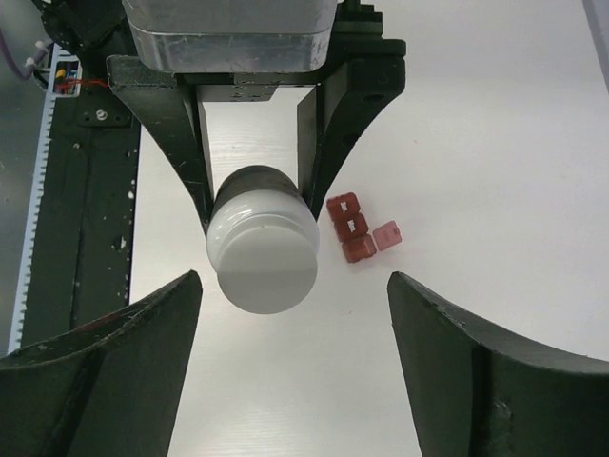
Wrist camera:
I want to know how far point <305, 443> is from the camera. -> Depth: 16.7 in.
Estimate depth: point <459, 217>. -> It's about 19.9 in away.
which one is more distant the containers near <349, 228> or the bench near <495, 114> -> Probably the bench.
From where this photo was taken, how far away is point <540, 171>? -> About 20.9 in from the camera.
